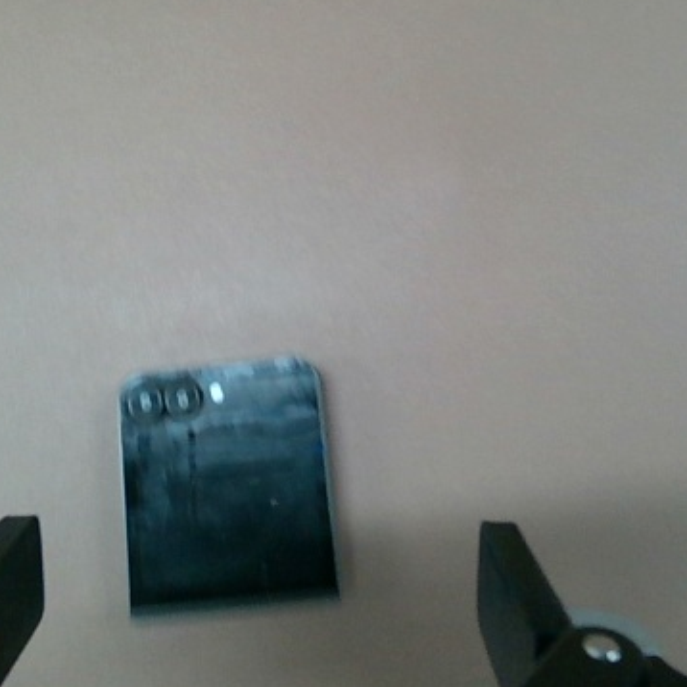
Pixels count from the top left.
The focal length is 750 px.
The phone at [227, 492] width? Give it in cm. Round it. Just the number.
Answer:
7
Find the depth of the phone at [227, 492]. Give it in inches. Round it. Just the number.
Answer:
10
